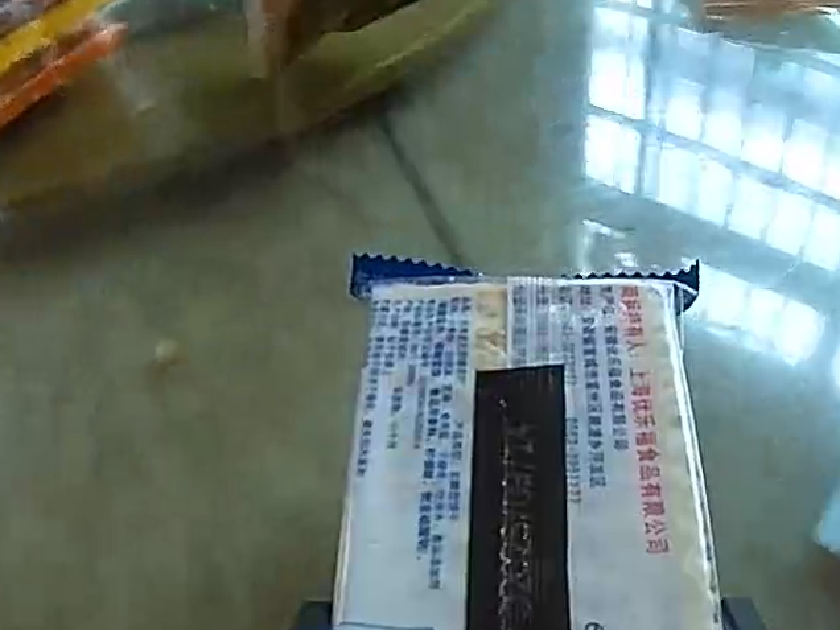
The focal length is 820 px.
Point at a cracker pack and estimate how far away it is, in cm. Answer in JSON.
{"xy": [530, 565], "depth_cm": 11.3}
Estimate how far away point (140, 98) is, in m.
0.252
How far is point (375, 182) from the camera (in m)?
0.241
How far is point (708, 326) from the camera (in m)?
0.199
